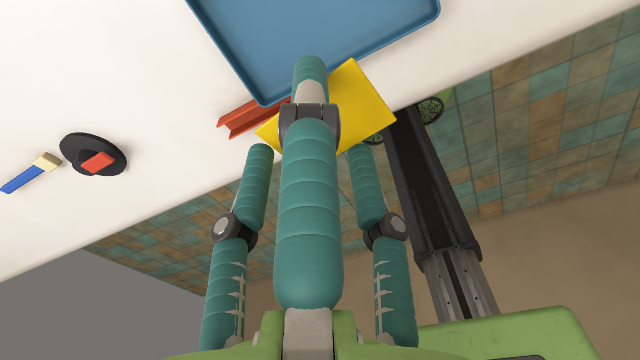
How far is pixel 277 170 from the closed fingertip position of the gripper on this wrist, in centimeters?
159.1

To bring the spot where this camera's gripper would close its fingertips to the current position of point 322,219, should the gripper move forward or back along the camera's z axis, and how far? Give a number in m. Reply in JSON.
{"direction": "back", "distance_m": 0.078}

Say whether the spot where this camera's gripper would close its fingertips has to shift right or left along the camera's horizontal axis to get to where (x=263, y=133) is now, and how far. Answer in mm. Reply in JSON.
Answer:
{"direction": "left", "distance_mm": 24}

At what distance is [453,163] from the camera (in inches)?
66.41

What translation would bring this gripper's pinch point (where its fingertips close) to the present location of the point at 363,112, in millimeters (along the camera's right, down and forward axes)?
(25, -15, -1)

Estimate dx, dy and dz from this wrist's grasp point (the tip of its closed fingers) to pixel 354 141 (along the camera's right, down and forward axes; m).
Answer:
(0.023, -0.003, 0.012)

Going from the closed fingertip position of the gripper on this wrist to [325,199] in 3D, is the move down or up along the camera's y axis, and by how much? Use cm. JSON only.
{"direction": "down", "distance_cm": 2.1}

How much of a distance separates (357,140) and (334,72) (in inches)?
1.55

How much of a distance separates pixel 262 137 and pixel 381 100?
2.42 inches

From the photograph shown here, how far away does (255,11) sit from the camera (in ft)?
0.96

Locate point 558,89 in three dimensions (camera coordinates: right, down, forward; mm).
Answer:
(1153, -437, 1326)

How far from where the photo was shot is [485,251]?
79.03 inches

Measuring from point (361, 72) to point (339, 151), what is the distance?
0.148 ft

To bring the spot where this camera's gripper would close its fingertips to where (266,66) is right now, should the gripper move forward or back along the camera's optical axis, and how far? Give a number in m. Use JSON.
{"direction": "forward", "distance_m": 0.196}

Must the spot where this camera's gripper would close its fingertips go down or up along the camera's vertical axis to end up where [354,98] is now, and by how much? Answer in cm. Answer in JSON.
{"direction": "up", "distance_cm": 2.0}

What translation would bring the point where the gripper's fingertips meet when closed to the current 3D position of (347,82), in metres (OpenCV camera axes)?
(0.016, -0.025, -0.012)

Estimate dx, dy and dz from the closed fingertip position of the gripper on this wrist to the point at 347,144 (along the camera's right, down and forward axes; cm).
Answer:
(1.9, -0.1, 1.4)

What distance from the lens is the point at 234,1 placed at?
28.7cm

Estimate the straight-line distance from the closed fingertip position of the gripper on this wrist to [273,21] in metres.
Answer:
0.23

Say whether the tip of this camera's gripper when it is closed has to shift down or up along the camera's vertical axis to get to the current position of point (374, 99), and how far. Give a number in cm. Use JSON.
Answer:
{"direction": "up", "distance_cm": 1.9}
